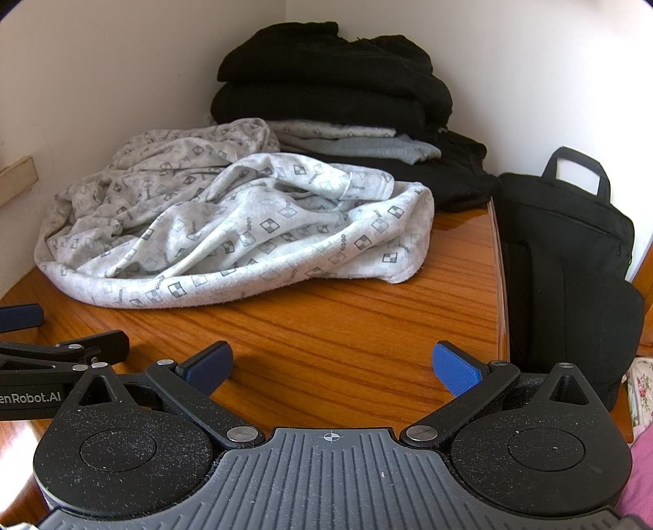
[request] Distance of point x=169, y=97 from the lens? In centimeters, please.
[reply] 36 centimeters
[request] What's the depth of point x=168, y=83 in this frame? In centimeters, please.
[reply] 34 centimeters
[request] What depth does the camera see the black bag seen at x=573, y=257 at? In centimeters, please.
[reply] 47 centimeters
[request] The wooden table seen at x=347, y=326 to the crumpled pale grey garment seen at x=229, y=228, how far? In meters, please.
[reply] 0.10 meters
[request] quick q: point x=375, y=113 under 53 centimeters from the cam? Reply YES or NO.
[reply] YES
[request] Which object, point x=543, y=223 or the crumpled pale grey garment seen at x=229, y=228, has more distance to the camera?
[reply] Point x=543, y=223
